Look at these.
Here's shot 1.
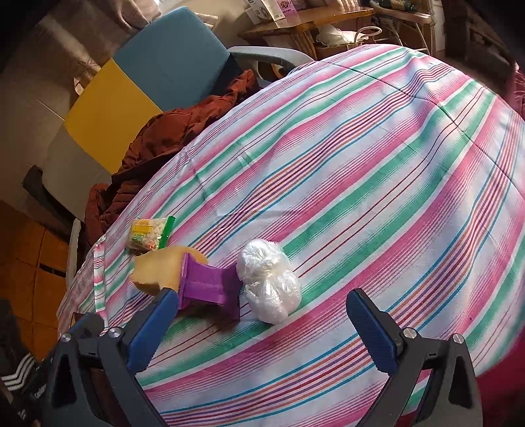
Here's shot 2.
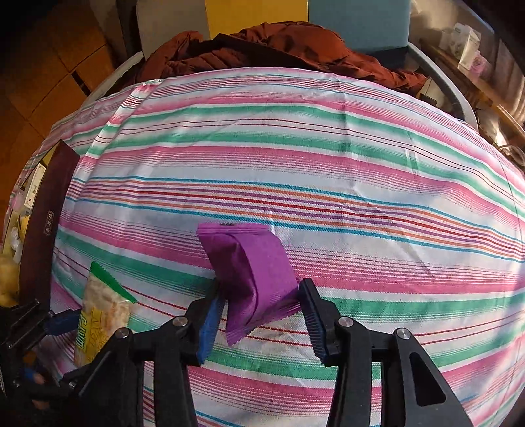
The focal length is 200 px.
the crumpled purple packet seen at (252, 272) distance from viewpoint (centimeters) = 9.3
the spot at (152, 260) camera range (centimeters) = 14.2
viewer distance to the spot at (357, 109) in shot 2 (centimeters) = 17.8
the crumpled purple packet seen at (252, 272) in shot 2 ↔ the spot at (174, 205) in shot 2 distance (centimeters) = 10.3
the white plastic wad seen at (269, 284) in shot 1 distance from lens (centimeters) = 14.7
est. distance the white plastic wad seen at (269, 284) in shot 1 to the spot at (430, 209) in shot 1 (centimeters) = 15.8
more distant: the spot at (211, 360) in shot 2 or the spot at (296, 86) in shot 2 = spot at (296, 86) in shot 2
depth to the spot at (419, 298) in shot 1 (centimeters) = 11.7
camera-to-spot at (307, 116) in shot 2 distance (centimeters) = 17.8
